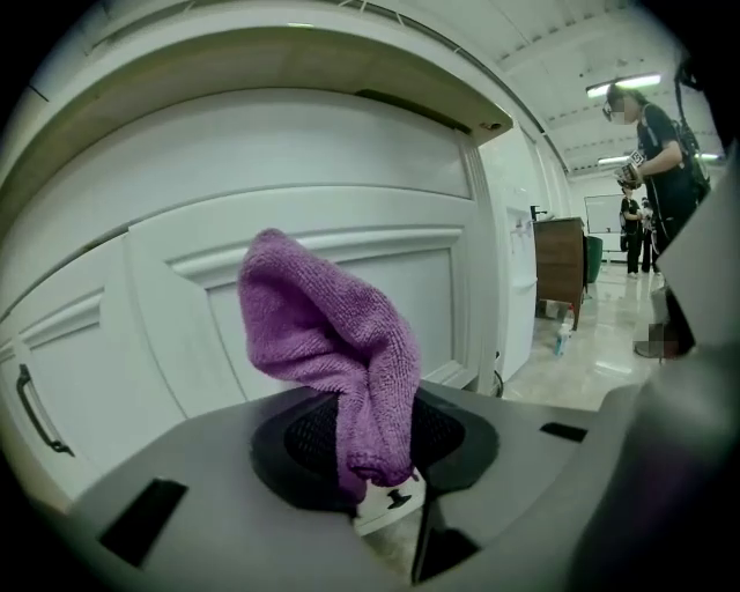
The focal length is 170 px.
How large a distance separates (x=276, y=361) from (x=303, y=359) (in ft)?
0.042

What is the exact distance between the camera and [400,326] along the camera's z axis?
72mm

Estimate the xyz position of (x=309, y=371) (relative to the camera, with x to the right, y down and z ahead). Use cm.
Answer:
(-2.8, 3.5, 7.4)

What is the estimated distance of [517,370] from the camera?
664mm

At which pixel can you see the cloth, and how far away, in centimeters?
(330,342), 7.8 centimeters

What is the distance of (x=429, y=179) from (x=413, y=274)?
0.091 metres

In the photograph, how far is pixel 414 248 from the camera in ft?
0.456

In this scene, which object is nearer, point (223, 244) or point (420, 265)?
point (223, 244)

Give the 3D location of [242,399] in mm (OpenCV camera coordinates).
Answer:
(-90, 73, 94)

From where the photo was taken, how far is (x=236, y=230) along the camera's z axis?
0.273 ft

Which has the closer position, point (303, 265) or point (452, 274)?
point (303, 265)

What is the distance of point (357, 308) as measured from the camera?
72 millimetres

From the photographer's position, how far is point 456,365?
7.13 inches

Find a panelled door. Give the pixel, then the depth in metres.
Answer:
(445, 288), 0.161 metres

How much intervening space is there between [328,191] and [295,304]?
7.8 cm

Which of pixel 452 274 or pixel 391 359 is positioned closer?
pixel 391 359

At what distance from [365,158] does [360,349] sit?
13.3cm

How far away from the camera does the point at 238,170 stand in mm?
79

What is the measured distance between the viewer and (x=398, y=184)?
126 millimetres
